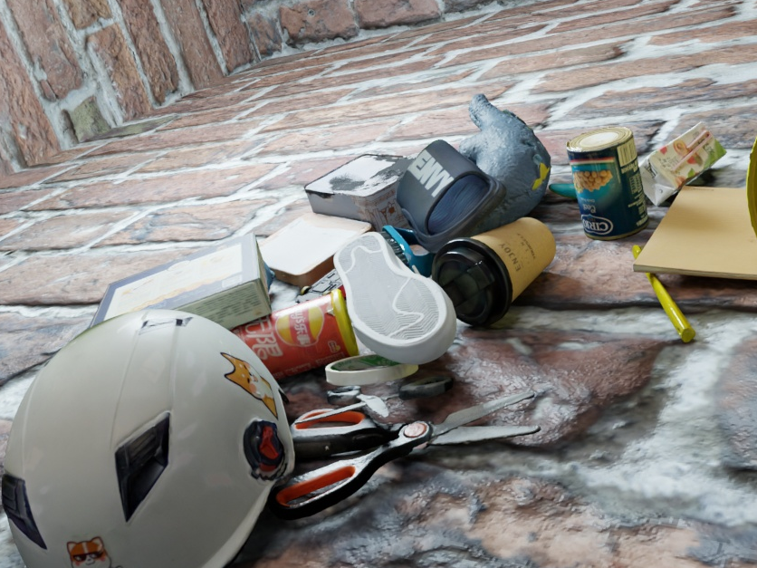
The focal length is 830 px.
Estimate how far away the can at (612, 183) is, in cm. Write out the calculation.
Edge pixels: (597, 129), (618, 238)
Real size across the line of sight: about 12.7 cm
Size in the image = sqrt((618 - 597)^2 + (238 - 129)^2) = 111 px
Distance = focal length * real size / size in the image = 830 * 12.7 / 111 = 95.0 cm
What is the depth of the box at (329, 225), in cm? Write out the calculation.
Edge pixels: (260, 249), (410, 160)
Real size across the line of sight: about 24.5 cm
Size in the image = sqrt((410 - 260)^2 + (249 - 160)^2) = 174 px
Distance = focal length * real size / size in the image = 830 * 24.5 / 174 = 116.9 cm
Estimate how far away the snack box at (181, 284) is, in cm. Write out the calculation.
Edge pixels: (92, 324), (264, 262)
Real size across the line of sight: about 19.5 cm
Size in the image = sqrt((264 - 92)^2 + (324 - 262)^2) = 183 px
Distance = focal length * real size / size in the image = 830 * 19.5 / 183 = 88.4 cm
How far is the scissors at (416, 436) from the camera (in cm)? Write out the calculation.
Edge pixels: (272, 492), (538, 393)
Real size across the line of sight: about 22.6 cm
Size in the image = sqrt((538 - 272)^2 + (492 - 393)^2) = 284 px
Distance = focal length * real size / size in the image = 830 * 22.6 / 284 = 66.0 cm
